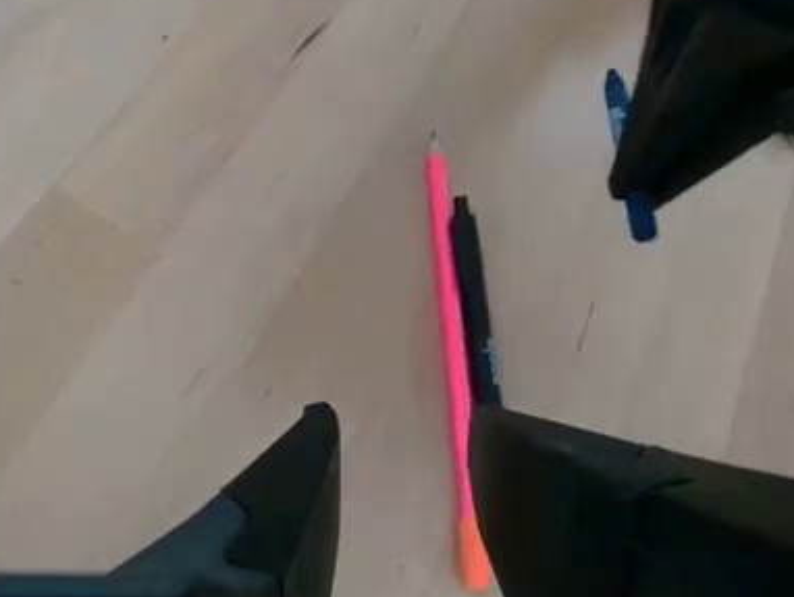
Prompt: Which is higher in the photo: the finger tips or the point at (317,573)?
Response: the finger tips

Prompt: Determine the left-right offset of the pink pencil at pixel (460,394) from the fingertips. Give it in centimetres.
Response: right by 3.5

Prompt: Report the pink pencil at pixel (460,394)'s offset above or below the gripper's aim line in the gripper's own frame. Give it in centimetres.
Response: down by 5.3

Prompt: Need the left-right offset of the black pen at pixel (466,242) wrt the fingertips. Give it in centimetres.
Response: right by 4.1

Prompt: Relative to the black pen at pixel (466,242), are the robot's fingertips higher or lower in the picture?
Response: lower

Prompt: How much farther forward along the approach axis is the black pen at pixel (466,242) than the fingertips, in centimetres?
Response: 18.1

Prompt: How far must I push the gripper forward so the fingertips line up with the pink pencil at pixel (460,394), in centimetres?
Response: 13.8

